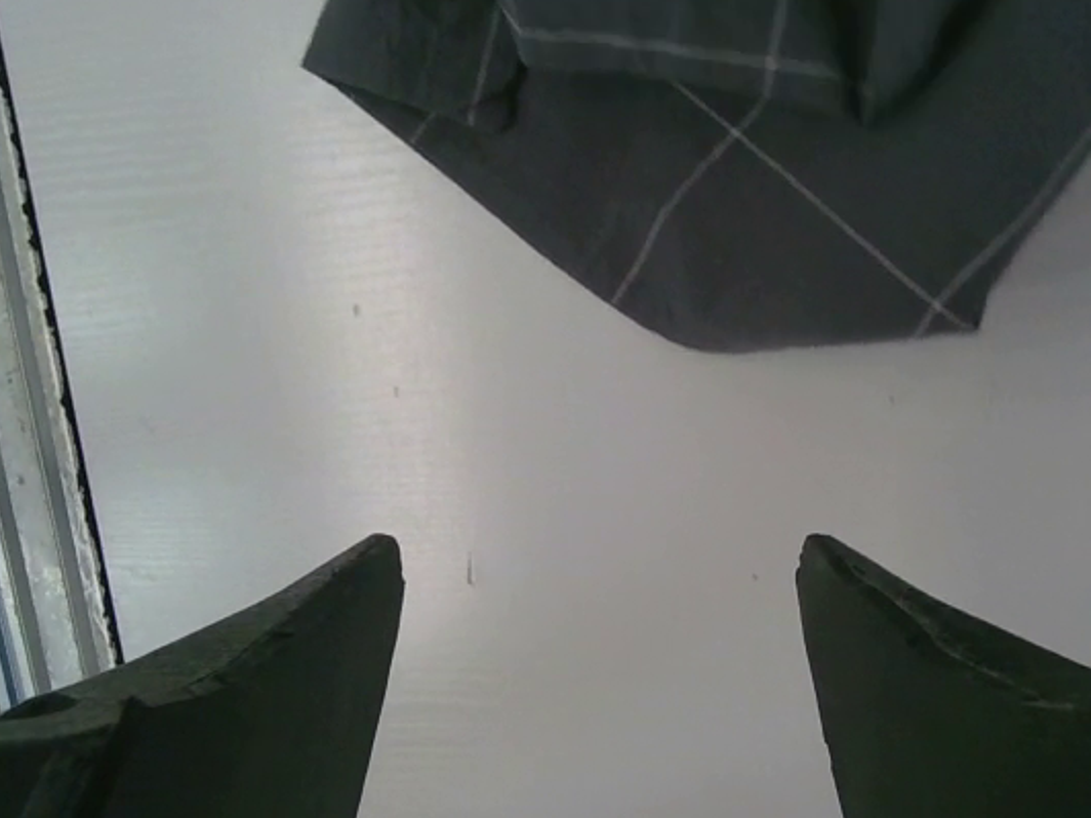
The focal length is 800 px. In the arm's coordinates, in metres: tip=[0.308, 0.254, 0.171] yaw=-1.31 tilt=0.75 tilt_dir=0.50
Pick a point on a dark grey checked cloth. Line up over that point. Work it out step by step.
Dark grey checked cloth: at (768, 158)
Spot straight below the gripper: (688, 435)
Gap right in the image ≈ 0.026 m
Gap up in the image ≈ 0.094 m
Image right, in the arm's axes = (cos(yaw), sin(yaw)) = (cos(-1.31), sin(-1.31)) = (0.258, -0.966)
Image up, in the arm's axes = (-sin(yaw), cos(yaw)) = (0.966, 0.258)
Move = gap right · image right + gap up · image up = 0.026 · (0.258, -0.966) + 0.094 · (0.966, 0.258) = (0.098, -0.001) m
Target = tip + move = (0.308, 0.254) + (0.098, -0.001) = (0.406, 0.253) m
Distance to move = √(0.098² + (-0.001)²) = 0.098 m
Already lined up (within 0.02 m)? 0.098 ≥ 0.02, so no
